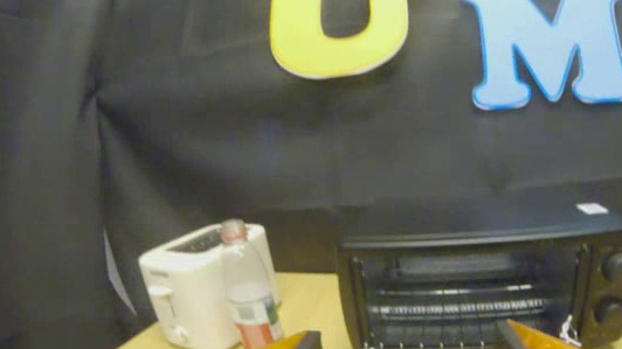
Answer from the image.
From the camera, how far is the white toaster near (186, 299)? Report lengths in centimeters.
49.3 centimeters

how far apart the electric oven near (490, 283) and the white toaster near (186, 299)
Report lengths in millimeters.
441 millimeters

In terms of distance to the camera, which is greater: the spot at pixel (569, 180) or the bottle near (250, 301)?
the spot at pixel (569, 180)

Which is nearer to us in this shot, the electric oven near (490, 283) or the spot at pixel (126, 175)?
the electric oven near (490, 283)

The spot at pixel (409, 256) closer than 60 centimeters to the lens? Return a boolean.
true

